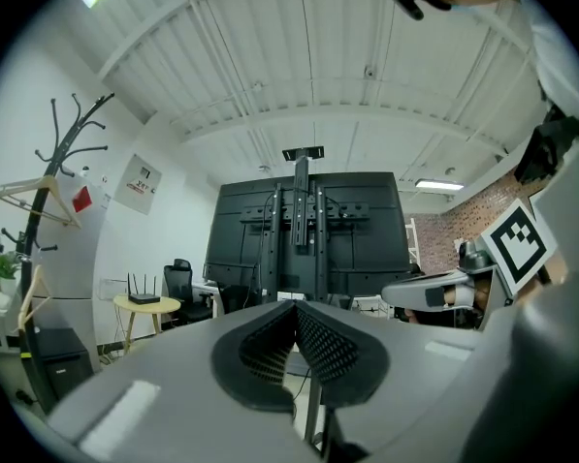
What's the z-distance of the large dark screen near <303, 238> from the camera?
Somewhere near 64.9cm.
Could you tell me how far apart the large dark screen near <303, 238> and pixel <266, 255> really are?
About 21.8cm apart.
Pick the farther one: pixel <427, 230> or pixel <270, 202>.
The more distant is pixel <427, 230>.
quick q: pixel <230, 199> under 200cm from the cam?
Yes.
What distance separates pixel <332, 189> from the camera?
The depth is 78.3cm.
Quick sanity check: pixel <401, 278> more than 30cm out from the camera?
Yes.
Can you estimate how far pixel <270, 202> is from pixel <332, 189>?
Just about 35.3cm.
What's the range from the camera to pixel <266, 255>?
Approximately 73.6cm.
